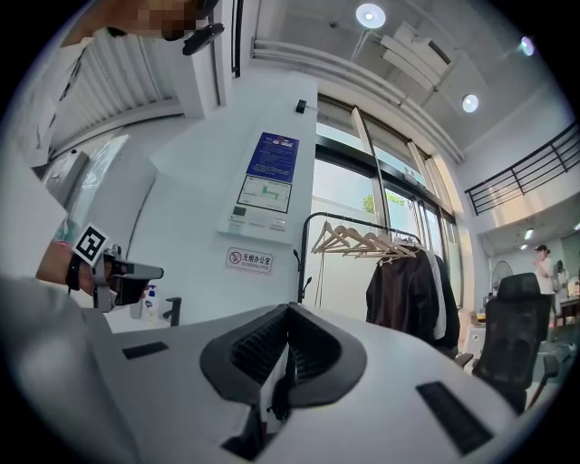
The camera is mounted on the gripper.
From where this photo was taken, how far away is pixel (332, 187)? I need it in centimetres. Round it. roughly 145 centimetres
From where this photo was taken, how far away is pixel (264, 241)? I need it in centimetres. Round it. roughly 77 centimetres
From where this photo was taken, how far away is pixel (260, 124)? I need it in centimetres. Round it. roughly 97 centimetres
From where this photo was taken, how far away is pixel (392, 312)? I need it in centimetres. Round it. roughly 71 centimetres
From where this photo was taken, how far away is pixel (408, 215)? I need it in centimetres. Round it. roughly 158 centimetres
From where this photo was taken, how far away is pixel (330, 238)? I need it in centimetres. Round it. roughly 80 centimetres
